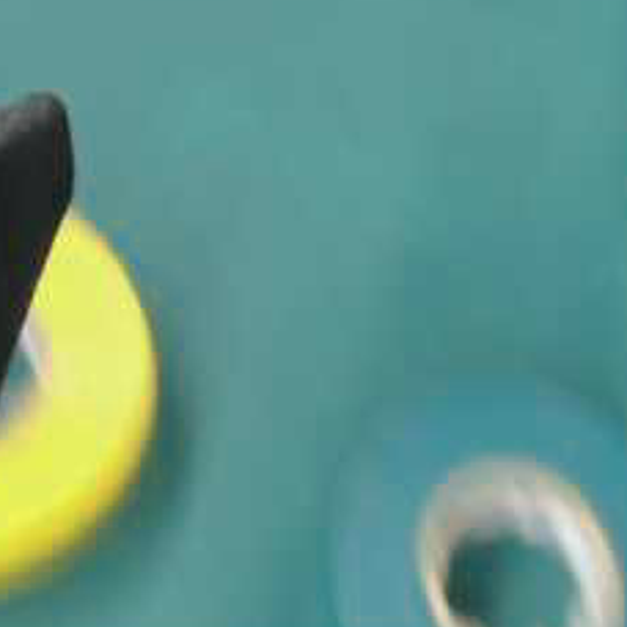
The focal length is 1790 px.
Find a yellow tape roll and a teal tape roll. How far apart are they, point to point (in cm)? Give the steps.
Yellow tape roll: at (59, 457), depth ≈ 32.9 cm
Teal tape roll: at (510, 457), depth ≈ 34.2 cm
Gap across the image ≈ 8.4 cm
Depth gap = 34.2 − 32.9 = 1.3 cm
Straight-line distance = √(gap across the image² + depth gap²) = √(8.4² + 1.3²) = 8.5 cm
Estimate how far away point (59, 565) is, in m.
0.334
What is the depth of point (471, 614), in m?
0.334
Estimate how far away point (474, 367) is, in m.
0.367
